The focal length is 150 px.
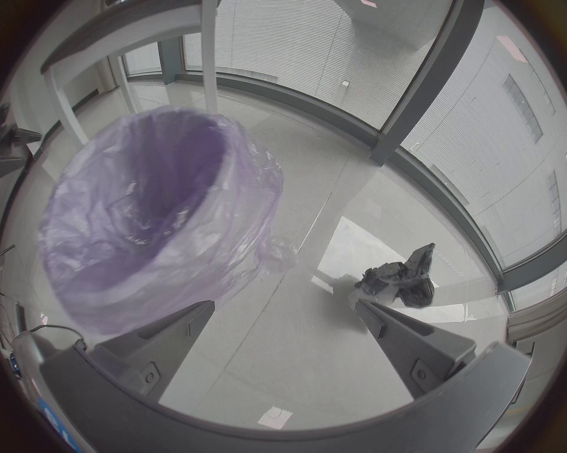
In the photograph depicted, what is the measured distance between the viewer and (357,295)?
28.5 centimetres

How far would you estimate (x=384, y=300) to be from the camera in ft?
0.80

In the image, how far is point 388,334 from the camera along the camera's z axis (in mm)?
57

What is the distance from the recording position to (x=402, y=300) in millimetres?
219

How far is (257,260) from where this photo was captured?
316mm

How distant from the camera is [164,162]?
0.536 ft

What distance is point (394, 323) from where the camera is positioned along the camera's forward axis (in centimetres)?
5.3

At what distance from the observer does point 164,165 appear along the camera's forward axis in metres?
0.17
